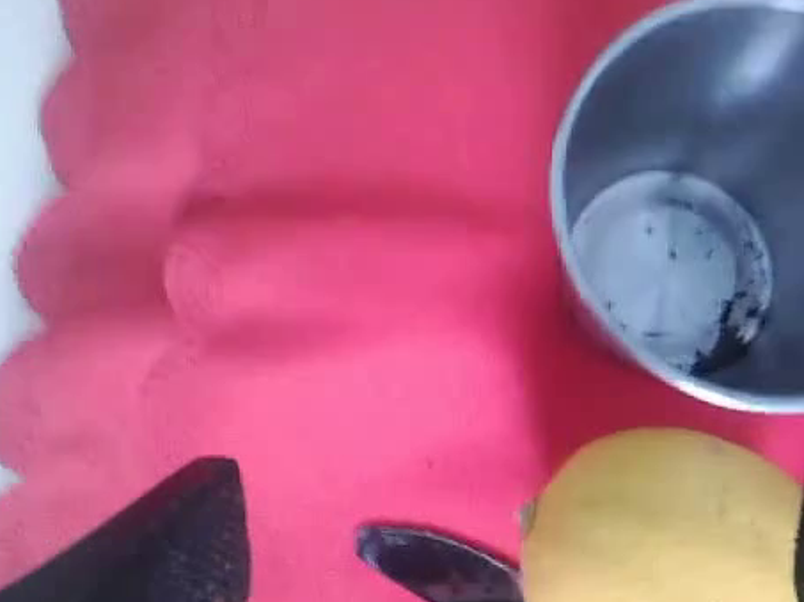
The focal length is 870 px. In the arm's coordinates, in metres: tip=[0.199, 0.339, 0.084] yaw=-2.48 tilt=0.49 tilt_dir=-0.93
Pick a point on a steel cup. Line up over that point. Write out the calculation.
Steel cup: at (772, 189)
Going straight down, the gripper lands at: (513, 468)
Offset right in the picture ~ 0.063 m
Offset up in the picture ~ 0.069 m
Picture right, in the arm's axes = (cos(yaw), sin(yaw)) = (cos(-2.48), sin(-2.48)) = (-0.789, -0.614)
Picture up, in the arm's axes = (-sin(yaw), cos(yaw)) = (0.614, -0.789)
Move = offset right * picture right + offset up * picture up = 0.063 * (-0.789, -0.614) + 0.069 * (0.614, -0.789) = (-0.007, -0.093) m
New position = tip + move = (0.199, 0.339) + (-0.007, -0.093) = (0.192, 0.246) m
Length of the move = sqrt((-0.007)**2 + (-0.093)**2) = 0.093 m
Already lined up (within 0.02 m)? 0.093 >= 0.02, so no
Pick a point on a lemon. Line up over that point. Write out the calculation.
Lemon: at (666, 570)
Going straight down, the gripper lands at: (513, 468)
Offset right in the picture ~ 0.028 m
Offset up in the picture ~ -0.015 m
Picture right, in the arm's axes = (cos(yaw), sin(yaw)) = (cos(-2.48), sin(-2.48)) = (-0.789, -0.614)
Picture up, in the arm's axes = (-sin(yaw), cos(yaw)) = (0.614, -0.789)
Move = offset right * picture right + offset up * picture up = 0.028 * (-0.789, -0.614) + (-0.015) * (0.614, -0.789) = (-0.031, -0.005) m
New position = tip + move = (0.199, 0.339) + (-0.031, -0.005) = (0.168, 0.334) m
Length of the move = sqrt((-0.031)**2 + (-0.005)**2) = 0.031 m
Already lined up (within 0.02 m)? 0.031 >= 0.02, so no
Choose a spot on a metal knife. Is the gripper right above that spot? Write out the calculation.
Metal knife: at (444, 570)
Going straight down, the gripper lands at: (513, 468)
Offset right in the picture ~ -0.016 m
Offset up in the picture ~ -0.024 m
Picture right, in the arm's axes = (cos(yaw), sin(yaw)) = (cos(-2.48), sin(-2.48)) = (-0.789, -0.614)
Picture up, in the arm's axes = (-sin(yaw), cos(yaw)) = (0.614, -0.789)
Move = offset right * picture right + offset up * picture up = -0.016 * (-0.789, -0.614) + (-0.024) * (0.614, -0.789) = (-0.002, 0.029) m
New position = tip + move = (0.199, 0.339) + (-0.002, 0.029) = (0.197, 0.368) m
Length of the move = sqrt((-0.002)**2 + 0.029**2) = 0.029 m
Lined up (within 0.02 m)? 0.029 >= 0.02, so no
